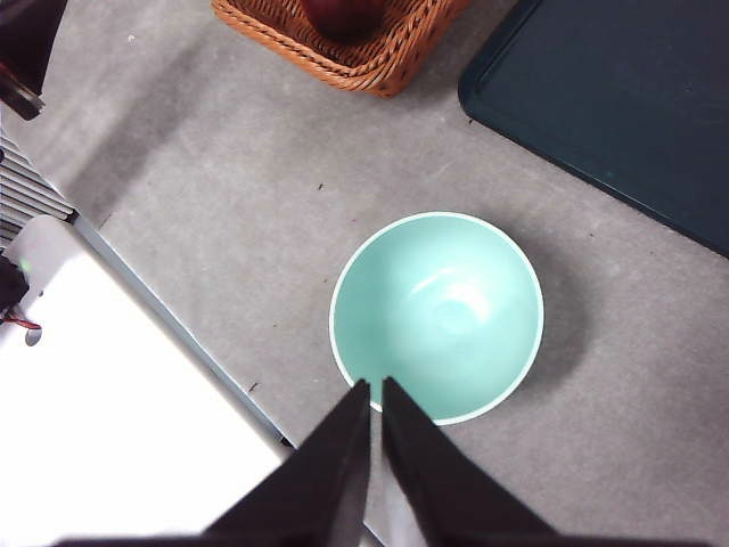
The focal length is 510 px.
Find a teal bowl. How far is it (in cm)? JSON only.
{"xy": [436, 316], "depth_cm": 33.2}
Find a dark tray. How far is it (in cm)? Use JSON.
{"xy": [621, 103], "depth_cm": 33.4}
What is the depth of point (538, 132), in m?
0.347
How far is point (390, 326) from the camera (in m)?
0.332
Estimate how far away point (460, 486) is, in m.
0.076
